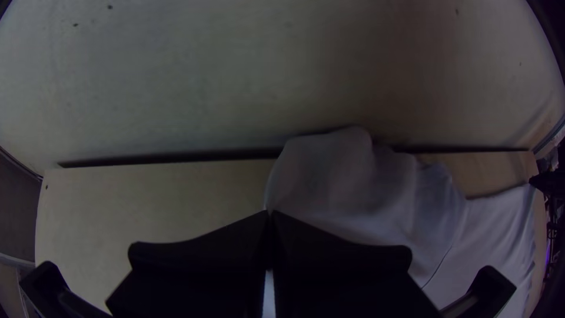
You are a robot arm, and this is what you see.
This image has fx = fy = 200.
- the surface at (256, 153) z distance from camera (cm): 20
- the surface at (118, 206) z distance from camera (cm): 16
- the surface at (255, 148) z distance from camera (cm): 19
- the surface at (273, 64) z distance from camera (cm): 11
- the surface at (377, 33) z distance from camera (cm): 9
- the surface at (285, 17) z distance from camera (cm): 8
